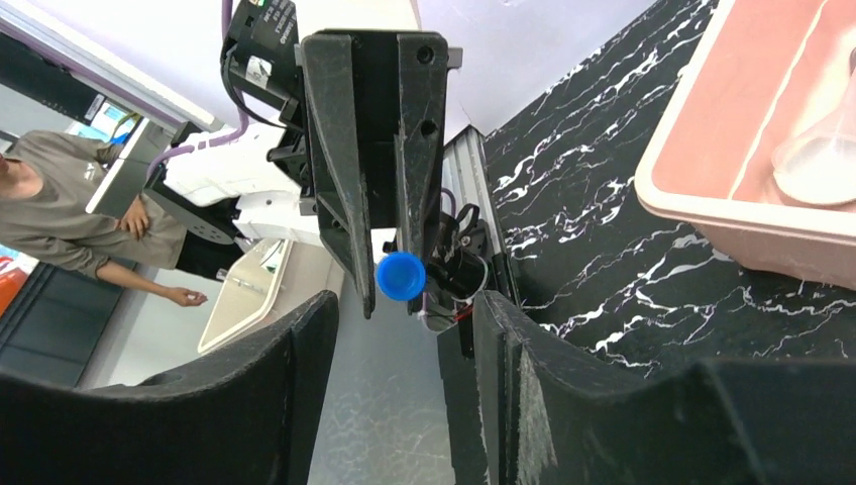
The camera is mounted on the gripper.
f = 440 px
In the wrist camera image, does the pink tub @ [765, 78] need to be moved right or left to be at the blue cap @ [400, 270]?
left

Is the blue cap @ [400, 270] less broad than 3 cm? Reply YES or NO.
YES

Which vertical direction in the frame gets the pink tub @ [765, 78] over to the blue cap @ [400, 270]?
down

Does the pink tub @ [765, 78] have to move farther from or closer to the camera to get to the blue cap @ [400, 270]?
closer

